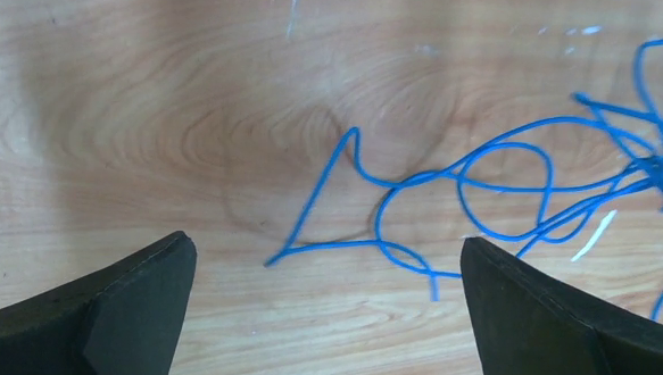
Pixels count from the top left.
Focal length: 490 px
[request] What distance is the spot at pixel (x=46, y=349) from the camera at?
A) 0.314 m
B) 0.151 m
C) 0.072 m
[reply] C) 0.072 m
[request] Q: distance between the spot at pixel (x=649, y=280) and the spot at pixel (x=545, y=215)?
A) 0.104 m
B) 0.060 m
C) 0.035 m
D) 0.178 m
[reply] A) 0.104 m
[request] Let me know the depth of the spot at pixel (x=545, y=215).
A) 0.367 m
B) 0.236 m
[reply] B) 0.236 m
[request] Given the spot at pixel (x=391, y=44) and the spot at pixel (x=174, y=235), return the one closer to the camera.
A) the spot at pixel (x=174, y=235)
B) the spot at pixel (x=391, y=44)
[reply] A) the spot at pixel (x=174, y=235)
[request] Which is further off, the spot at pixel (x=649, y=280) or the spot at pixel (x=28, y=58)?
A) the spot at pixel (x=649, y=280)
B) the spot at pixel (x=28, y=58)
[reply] A) the spot at pixel (x=649, y=280)
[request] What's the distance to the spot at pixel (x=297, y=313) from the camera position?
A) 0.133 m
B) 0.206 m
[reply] B) 0.206 m
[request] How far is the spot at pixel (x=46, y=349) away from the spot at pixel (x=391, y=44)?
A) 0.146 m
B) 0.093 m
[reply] A) 0.146 m
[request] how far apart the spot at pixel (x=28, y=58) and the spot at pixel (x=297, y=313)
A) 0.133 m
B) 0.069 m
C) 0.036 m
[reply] A) 0.133 m
